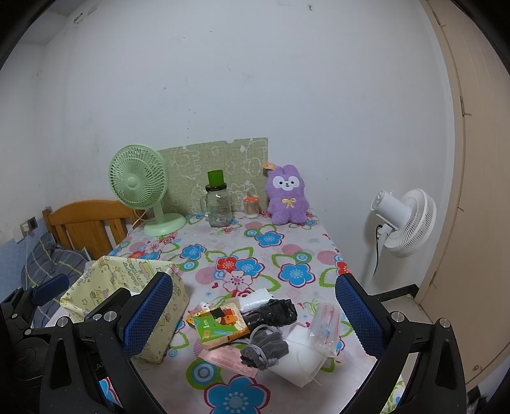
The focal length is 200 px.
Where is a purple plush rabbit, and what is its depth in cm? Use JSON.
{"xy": [289, 204], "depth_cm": 63.6}
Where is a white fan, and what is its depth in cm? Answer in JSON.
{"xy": [410, 217], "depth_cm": 56.8}
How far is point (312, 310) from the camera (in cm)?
31.5
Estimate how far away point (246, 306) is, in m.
0.32
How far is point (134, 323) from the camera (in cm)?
6.4
